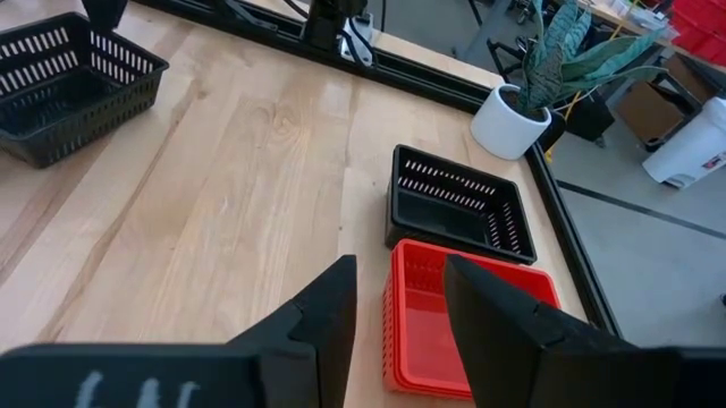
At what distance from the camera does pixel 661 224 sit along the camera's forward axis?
2342 millimetres

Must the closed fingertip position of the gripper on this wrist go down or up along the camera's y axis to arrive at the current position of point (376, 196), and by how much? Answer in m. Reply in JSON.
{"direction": "up", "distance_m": 0.030}

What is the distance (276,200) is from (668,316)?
2220 millimetres

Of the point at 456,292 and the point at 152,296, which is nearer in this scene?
the point at 456,292

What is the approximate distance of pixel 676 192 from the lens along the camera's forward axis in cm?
271.1

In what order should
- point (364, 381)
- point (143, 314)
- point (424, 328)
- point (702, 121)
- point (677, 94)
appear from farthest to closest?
point (677, 94)
point (702, 121)
point (424, 328)
point (364, 381)
point (143, 314)

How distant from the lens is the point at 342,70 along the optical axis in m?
0.566

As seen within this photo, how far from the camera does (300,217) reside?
36.8 cm

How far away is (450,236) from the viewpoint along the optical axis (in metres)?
0.341

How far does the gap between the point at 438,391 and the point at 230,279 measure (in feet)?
0.599

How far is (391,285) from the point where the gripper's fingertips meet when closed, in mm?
186

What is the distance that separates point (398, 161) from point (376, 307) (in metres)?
0.149

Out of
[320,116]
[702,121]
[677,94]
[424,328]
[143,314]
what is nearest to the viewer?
[143,314]

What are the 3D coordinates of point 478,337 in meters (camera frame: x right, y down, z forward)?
(0.025, 0.029, 0.081)

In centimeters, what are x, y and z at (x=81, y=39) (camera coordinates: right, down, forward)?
(-28.8, -17.2, 37.2)

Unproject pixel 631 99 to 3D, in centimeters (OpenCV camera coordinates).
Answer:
(232.5, -93.6, 315.8)

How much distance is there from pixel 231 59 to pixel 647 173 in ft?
10.574

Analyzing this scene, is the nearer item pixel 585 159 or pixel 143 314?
pixel 143 314

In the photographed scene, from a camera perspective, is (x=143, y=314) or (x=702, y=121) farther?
(x=702, y=121)

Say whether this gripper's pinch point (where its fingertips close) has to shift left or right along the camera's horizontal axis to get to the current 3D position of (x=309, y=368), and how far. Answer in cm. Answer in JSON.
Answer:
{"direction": "left", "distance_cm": 1.8}

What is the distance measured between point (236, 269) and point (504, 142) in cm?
42.0

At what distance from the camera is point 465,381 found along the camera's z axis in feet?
1.016

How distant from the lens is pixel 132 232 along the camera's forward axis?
11.81 inches

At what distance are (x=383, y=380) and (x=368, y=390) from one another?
15 millimetres

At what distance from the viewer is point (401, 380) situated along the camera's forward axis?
24.0 centimetres

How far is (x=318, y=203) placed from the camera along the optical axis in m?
0.386

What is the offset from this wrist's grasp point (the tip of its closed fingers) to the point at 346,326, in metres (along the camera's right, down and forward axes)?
(-0.014, 0.008, -0.027)
